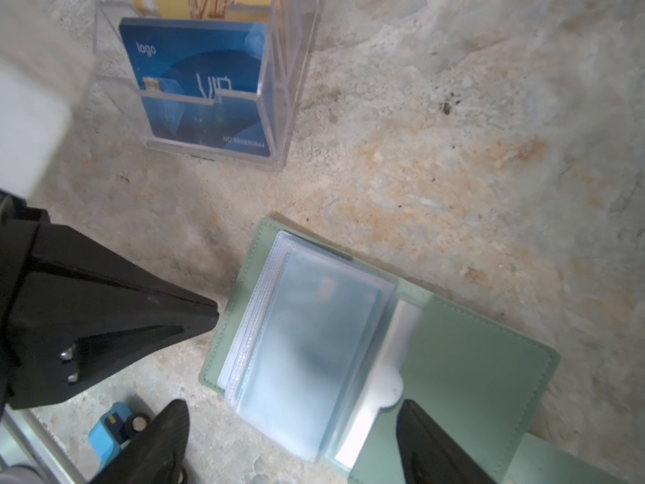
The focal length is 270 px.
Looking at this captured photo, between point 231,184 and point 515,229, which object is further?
point 231,184

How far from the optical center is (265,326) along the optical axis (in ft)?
0.483

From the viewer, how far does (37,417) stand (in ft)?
0.580

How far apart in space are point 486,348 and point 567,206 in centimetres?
7.4

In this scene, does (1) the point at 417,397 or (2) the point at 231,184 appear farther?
(2) the point at 231,184

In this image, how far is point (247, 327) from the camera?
5.95 inches

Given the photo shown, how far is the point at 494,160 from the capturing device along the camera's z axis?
0.505ft

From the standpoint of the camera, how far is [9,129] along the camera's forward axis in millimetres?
45

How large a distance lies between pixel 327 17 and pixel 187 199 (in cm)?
13.6

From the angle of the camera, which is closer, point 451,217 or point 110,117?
point 451,217

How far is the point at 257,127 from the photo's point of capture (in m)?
0.149

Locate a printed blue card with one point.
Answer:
(198, 84)

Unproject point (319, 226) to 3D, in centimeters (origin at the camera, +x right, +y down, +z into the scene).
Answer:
(-0.3, -0.8, 16.1)

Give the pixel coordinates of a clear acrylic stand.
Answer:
(282, 105)

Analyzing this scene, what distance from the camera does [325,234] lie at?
160 millimetres

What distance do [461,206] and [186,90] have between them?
0.161 m

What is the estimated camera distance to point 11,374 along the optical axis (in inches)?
3.03

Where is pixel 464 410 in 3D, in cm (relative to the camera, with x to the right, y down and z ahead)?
(6.9, 7.8, 13.9)

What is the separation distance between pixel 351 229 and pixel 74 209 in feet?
0.690
